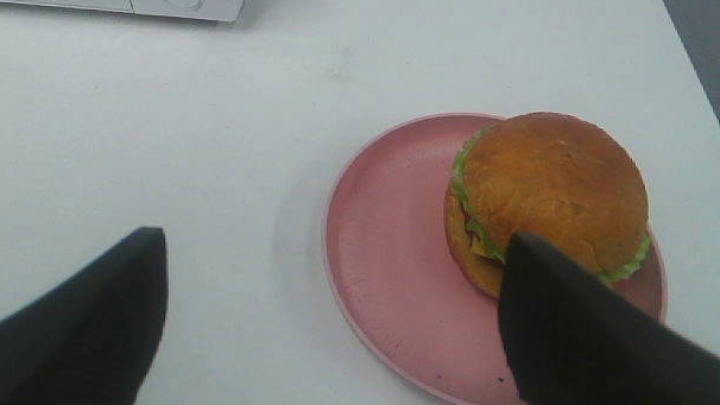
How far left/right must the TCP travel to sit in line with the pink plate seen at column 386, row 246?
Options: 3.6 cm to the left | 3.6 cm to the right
3.6 cm to the right
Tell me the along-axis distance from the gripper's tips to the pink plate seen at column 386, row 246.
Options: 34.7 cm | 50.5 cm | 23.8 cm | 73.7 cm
23.8 cm
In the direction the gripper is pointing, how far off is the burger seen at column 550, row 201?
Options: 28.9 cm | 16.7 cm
16.7 cm
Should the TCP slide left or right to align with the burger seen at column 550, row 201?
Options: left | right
right
